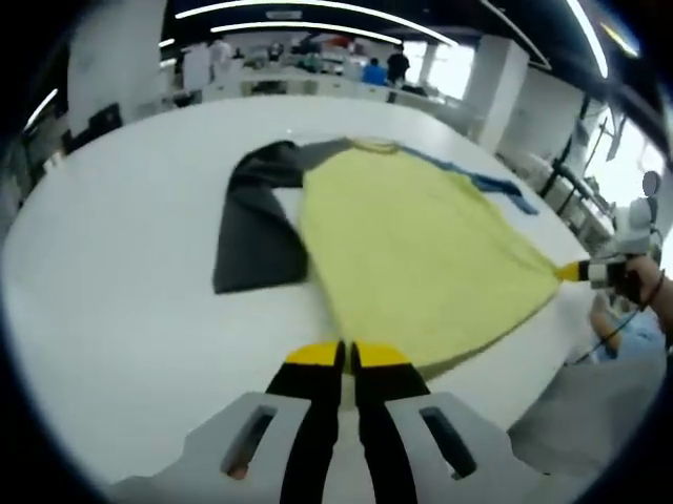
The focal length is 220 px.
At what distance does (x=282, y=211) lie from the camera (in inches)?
9.67

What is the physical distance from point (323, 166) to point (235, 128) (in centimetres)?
29.9

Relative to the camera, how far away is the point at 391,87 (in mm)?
2095

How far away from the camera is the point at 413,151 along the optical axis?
0.456 meters

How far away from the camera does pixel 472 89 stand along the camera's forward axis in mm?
3125

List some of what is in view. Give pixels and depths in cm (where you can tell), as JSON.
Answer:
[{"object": "yellow-bodied garment", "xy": [421, 257], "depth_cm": 22.2}, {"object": "blue sleeve", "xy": [494, 187], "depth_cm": 42.4}, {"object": "white desk", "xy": [137, 303]}, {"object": "dark grey sleeve", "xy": [257, 227], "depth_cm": 21.7}]

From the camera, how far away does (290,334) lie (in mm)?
157

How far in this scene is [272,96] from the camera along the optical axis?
0.759 meters

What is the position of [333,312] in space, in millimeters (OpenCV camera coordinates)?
(-9, 52, 172)

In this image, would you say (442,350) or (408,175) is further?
(408,175)

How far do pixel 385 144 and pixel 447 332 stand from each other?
15.59 inches

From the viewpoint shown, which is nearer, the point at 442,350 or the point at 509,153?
the point at 442,350

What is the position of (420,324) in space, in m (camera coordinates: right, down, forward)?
(0.062, 0.064, 0.168)

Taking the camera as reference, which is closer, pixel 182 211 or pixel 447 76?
pixel 182 211

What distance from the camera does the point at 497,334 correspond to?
0.562ft

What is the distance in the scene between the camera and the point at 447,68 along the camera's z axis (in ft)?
11.663

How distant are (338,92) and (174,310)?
7.958 feet

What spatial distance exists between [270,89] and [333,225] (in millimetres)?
4833
